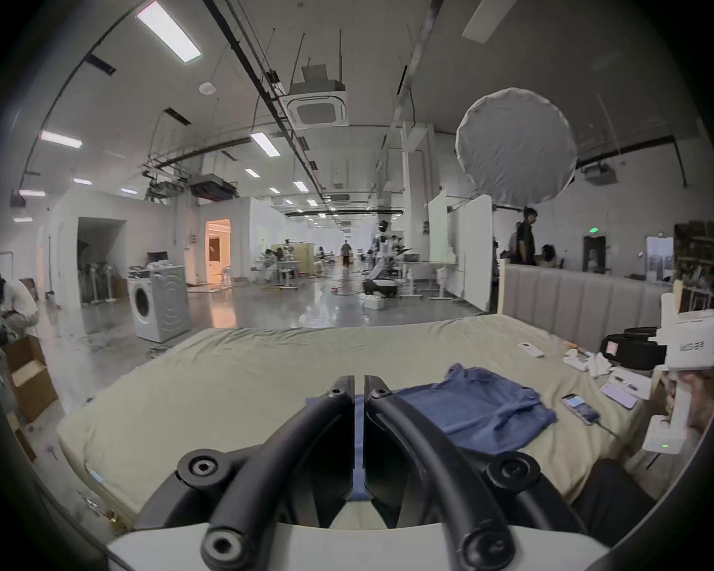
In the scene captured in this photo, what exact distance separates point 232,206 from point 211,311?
15.329 ft

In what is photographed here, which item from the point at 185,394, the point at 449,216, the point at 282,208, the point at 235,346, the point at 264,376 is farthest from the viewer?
the point at 282,208

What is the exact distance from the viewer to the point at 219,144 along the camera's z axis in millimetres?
3889

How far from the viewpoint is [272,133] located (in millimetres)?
3955

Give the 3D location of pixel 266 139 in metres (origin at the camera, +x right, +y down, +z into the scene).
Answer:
(-1.871, -3.011, 3.645)

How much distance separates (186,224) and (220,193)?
5.241 ft

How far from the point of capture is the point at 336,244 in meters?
7.701

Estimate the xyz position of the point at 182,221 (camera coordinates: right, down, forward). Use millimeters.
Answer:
(-5845, -2123, 5637)

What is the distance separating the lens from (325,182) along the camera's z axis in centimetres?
793.0

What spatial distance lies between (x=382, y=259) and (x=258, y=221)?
16.446ft

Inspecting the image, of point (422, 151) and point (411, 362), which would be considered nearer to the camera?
point (411, 362)

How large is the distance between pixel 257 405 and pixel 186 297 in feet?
8.258

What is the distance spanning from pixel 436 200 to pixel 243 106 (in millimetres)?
5516

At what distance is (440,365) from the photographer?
2.495 ft

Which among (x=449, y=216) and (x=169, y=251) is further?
(x=169, y=251)

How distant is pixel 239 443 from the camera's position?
0.373 meters

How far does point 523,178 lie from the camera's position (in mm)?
1069

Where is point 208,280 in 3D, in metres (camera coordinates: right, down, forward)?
(-4.954, -0.158, 6.281)

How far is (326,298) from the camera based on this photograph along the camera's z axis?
450.4 centimetres

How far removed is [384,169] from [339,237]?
2.962m

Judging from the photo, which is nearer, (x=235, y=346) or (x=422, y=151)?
(x=235, y=346)

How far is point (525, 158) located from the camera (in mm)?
961

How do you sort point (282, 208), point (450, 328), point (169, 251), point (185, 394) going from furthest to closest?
point (282, 208), point (169, 251), point (450, 328), point (185, 394)
